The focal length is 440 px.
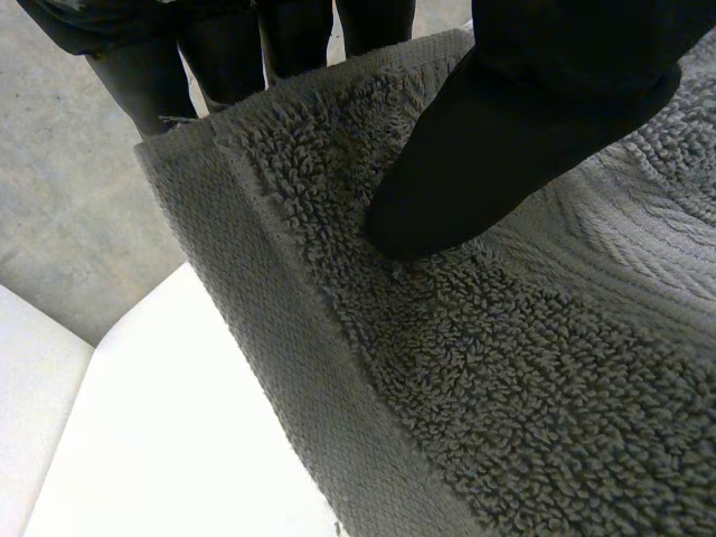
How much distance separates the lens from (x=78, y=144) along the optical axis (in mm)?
514

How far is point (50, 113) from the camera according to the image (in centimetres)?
49.4

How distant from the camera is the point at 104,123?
1.679ft

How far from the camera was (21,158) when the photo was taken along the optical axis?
0.503m

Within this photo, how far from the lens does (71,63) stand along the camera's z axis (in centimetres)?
48.3

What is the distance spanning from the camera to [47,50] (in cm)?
47.4

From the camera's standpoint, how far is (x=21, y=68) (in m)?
0.474

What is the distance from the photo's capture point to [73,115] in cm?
50.0
